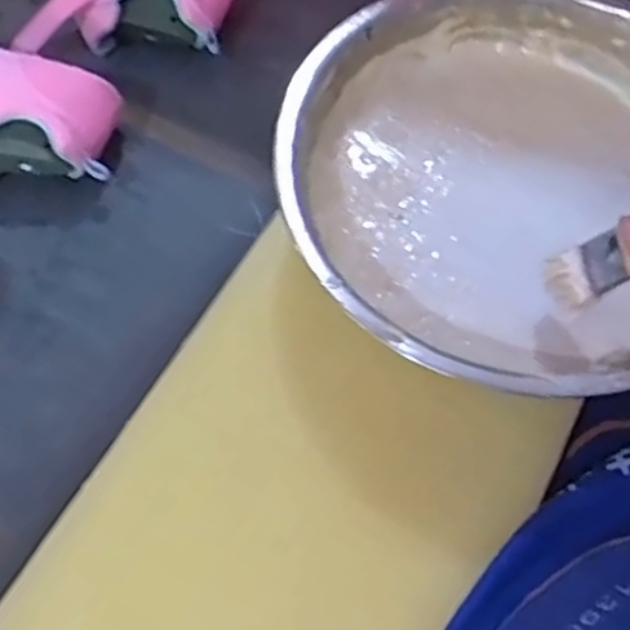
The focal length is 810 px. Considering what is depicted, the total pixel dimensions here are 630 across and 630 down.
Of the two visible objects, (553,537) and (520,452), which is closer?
(553,537)

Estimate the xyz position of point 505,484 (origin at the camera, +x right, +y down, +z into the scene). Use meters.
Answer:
(0.137, 0.122, 0.576)

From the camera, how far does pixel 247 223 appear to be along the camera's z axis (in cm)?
67.6

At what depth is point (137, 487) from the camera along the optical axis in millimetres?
528

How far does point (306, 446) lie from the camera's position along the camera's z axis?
0.543m

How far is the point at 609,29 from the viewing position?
604 mm

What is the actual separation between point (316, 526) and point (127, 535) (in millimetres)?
119

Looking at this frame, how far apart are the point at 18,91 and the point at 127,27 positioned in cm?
15.7

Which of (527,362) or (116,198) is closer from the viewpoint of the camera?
(527,362)

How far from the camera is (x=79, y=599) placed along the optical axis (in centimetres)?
50.1

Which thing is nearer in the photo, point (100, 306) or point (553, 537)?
point (553, 537)

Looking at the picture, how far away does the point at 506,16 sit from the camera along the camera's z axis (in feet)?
2.045

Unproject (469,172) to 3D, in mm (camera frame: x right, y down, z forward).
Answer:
(118, -110, 609)

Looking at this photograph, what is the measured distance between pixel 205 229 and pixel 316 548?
0.283 m

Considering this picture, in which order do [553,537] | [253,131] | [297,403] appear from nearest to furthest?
[553,537] → [297,403] → [253,131]

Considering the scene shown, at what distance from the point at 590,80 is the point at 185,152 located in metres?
0.350

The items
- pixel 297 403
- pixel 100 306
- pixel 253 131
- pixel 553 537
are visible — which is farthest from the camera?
pixel 253 131

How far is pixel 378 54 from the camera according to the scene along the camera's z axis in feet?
2.002

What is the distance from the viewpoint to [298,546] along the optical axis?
1.713ft

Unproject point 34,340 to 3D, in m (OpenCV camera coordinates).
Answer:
(-0.218, 0.019, 0.642)

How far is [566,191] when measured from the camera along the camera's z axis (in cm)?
61.4

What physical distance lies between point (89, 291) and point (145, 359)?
77 millimetres

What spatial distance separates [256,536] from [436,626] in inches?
4.95
